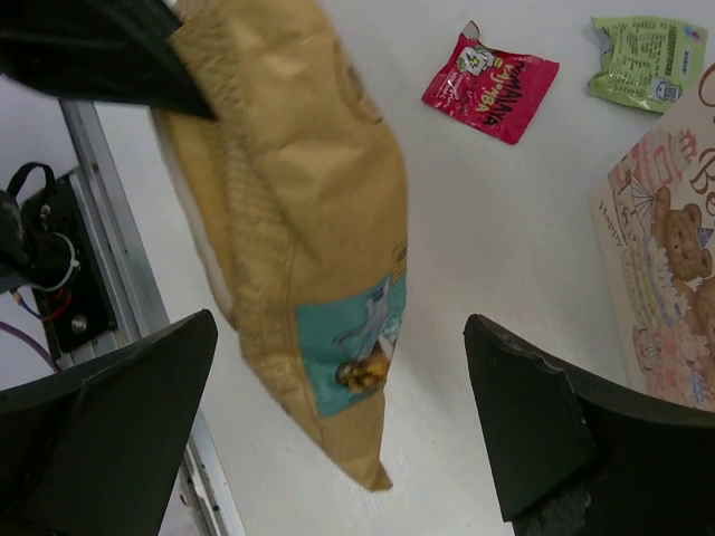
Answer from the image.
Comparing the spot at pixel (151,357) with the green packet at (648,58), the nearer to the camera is the spot at pixel (151,357).
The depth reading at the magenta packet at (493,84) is 16.5 inches.
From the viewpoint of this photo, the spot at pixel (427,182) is 16.7 inches away.
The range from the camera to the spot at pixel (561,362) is 4.0 inches.
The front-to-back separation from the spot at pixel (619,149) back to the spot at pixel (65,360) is 3.7 inches.
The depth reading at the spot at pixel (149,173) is 19.6 inches.
